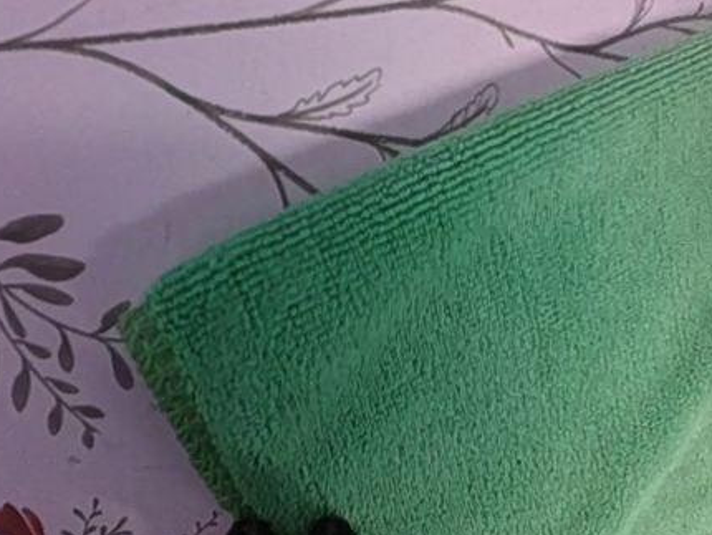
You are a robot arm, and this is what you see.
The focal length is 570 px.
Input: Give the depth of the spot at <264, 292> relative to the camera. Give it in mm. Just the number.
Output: 81
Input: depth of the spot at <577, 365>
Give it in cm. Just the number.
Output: 9.9
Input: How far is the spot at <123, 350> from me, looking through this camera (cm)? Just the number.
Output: 8.3
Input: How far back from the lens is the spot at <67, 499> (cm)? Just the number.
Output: 8.3
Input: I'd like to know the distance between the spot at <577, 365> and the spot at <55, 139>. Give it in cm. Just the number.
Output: 9.7
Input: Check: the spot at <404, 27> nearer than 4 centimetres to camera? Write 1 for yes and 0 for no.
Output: 0
